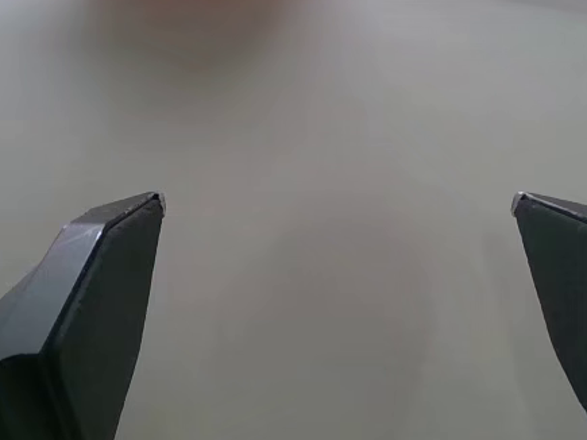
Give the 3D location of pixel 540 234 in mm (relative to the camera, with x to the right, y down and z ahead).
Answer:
(43, 2, 93)

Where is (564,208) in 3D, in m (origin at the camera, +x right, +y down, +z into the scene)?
(0.044, -0.002, 0.087)

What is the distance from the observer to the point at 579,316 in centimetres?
7.9

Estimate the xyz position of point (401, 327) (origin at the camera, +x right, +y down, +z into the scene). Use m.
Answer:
(0.023, 0.022, 0.113)

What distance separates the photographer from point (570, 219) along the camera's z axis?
0.09 metres

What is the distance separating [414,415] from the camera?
10.2cm

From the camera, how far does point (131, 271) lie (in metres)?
0.08

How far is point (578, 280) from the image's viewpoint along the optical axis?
80mm

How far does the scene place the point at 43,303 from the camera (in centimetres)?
6.4

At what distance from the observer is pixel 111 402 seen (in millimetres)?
74

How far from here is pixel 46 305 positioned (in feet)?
0.21

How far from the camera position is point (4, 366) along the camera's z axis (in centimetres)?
5.8
